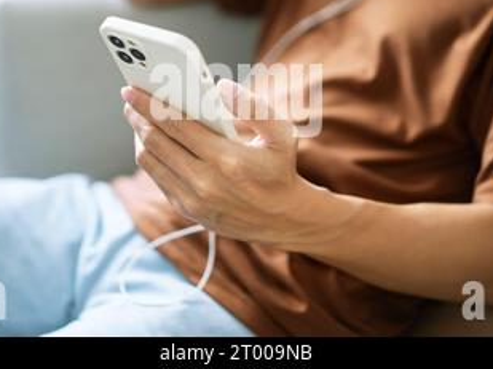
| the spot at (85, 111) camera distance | 132.6 cm |
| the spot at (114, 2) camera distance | 134.7 cm |
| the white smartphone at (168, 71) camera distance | 90.8 cm |
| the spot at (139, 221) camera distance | 115.6 cm |
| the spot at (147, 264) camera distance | 111.7 cm |
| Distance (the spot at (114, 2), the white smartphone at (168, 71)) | 45.6 cm |
